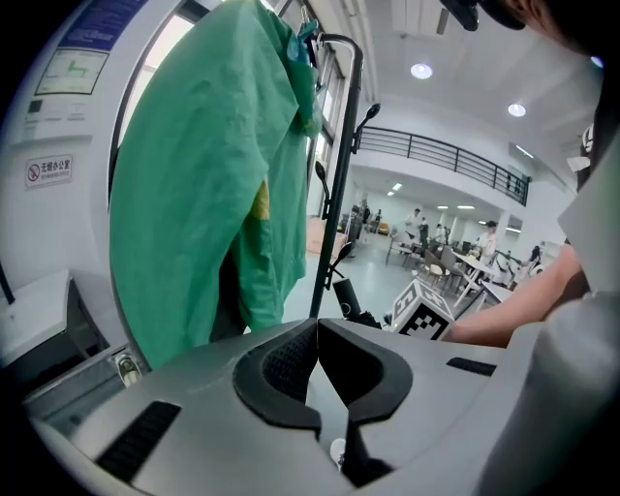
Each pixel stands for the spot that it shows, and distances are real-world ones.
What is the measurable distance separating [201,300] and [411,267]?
3.853 metres

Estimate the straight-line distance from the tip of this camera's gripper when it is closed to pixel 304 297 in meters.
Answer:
1.695

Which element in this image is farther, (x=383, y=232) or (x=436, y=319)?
(x=383, y=232)

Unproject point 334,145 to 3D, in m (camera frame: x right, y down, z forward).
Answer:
(0.545, -2.471, 3.085)

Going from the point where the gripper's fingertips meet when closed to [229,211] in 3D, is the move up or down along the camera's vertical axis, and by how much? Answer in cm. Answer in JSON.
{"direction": "up", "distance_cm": 7.7}

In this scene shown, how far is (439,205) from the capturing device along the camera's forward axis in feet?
11.174

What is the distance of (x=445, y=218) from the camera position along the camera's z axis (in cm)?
338.4

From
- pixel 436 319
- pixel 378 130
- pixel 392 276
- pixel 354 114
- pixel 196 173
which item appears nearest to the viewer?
pixel 196 173

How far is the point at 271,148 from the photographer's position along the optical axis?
0.134m

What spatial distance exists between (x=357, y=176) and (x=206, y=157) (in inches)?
196.16

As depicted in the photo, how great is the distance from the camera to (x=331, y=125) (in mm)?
2830

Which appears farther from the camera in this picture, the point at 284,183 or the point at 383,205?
the point at 383,205

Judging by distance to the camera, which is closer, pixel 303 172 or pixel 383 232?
pixel 303 172

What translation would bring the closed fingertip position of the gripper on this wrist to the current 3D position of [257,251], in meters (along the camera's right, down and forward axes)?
(-0.088, -0.049, 0.096)

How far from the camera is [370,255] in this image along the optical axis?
349.8 cm

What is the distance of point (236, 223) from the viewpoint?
93mm

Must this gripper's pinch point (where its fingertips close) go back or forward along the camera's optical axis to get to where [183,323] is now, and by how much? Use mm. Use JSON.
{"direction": "back", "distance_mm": 23}

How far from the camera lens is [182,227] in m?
0.070

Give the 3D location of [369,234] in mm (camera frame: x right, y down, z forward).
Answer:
(1767, -408, 4313)

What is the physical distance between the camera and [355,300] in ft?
0.797

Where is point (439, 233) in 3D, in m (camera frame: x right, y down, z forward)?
(3.493, -0.391, 3.269)

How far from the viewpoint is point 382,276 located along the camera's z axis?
250.5 centimetres

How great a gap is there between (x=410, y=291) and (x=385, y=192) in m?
4.757

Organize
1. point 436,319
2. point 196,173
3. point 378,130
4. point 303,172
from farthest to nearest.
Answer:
point 378,130, point 303,172, point 436,319, point 196,173

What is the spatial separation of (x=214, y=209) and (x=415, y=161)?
510.5 cm

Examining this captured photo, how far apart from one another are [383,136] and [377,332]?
17.501 ft

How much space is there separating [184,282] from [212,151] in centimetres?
8.6
